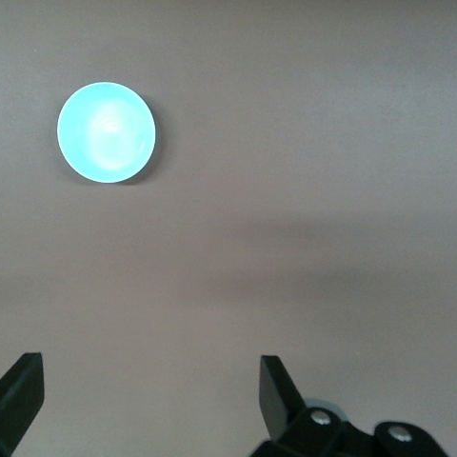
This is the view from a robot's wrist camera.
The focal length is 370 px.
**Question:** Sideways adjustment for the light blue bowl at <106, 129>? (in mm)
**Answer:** Laterally, the light blue bowl at <106, 129> lies away from the gripper tips by 82 mm to the left.

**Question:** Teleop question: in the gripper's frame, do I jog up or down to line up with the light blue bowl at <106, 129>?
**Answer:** In the gripper's own frame, pointing straight at the light blue bowl at <106, 129> requires the gripper to move up.

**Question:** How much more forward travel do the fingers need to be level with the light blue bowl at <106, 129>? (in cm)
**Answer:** Only counting the approach direction, the light blue bowl at <106, 129> is forward of the fingertip plane by 34 cm.

